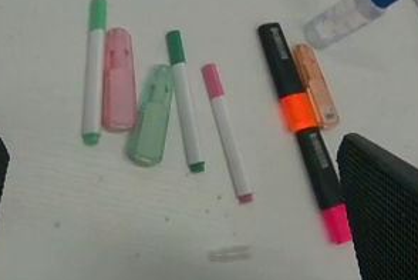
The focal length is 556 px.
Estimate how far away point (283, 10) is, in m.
0.556
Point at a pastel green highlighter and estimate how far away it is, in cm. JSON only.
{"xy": [152, 113], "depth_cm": 44.7}
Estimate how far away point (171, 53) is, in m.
0.480
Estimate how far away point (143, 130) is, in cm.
43.9
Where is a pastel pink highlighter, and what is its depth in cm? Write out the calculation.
Location: (118, 80)
Opposite edges: (119, 27), (119, 130)
Span in the image = 130 - 27 = 103 px
Actual span ≈ 8.7 cm
Depth = focal length × actual span / span in the image = 556 × 8.7 / 103 = 47.0 cm
